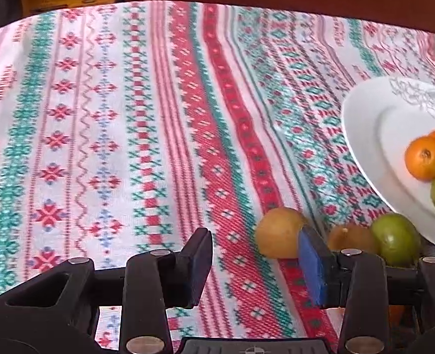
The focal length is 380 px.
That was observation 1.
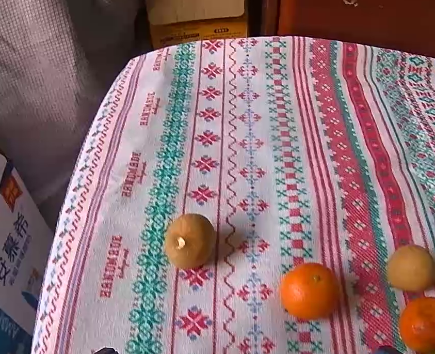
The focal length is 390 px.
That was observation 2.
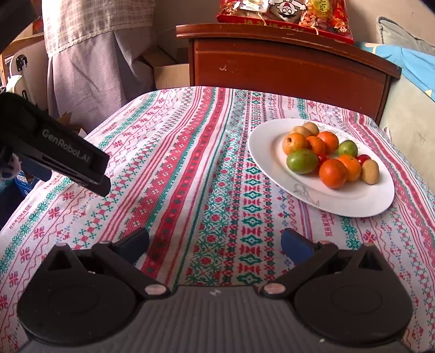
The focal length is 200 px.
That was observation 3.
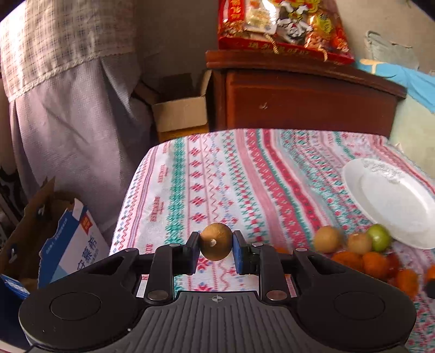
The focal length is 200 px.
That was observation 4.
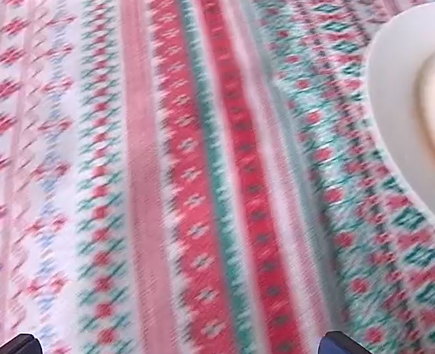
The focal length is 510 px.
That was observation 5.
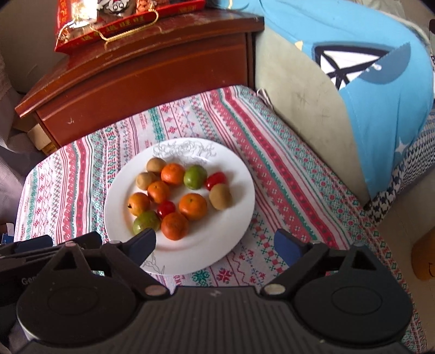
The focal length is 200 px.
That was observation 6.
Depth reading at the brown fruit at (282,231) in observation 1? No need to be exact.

18 cm

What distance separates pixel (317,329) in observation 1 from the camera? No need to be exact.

17 cm

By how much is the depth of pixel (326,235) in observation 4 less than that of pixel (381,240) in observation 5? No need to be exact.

5 cm

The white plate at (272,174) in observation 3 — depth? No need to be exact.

19 cm

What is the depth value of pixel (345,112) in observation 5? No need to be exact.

25 cm

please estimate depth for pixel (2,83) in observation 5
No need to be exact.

28 cm

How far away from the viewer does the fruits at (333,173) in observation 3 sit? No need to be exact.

18 cm

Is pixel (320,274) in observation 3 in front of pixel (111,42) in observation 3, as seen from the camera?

yep

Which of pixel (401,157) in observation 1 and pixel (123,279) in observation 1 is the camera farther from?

pixel (401,157) in observation 1

